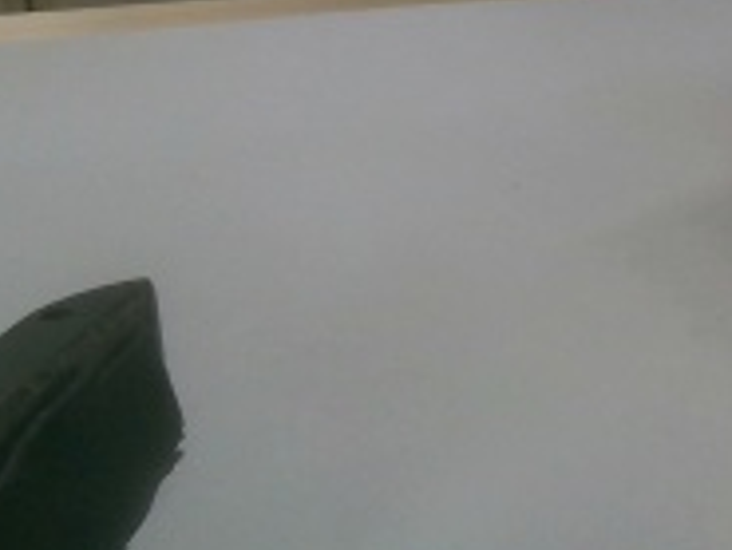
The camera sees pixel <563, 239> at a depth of 28 cm.
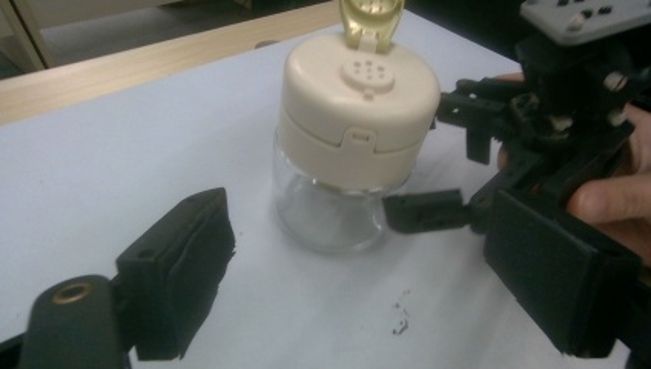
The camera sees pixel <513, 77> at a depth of 22 cm.
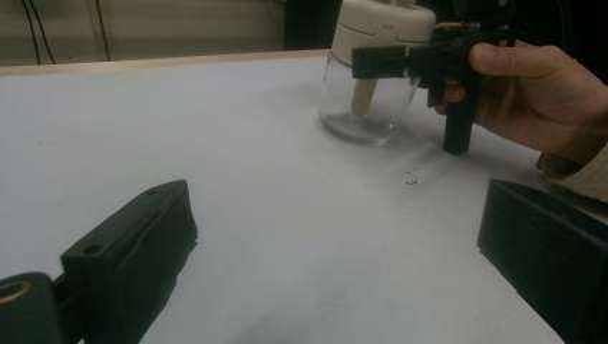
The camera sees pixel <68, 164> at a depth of 21 cm.
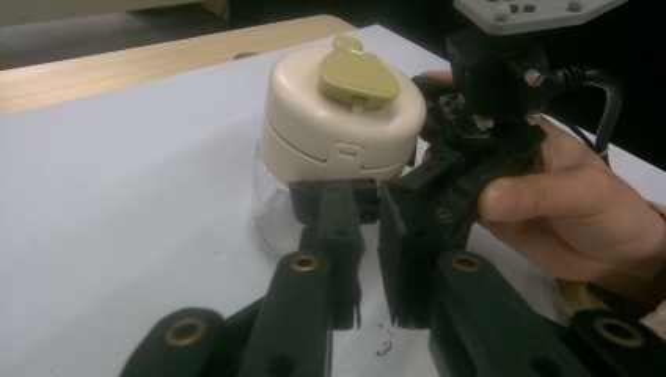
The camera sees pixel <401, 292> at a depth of 8 cm.
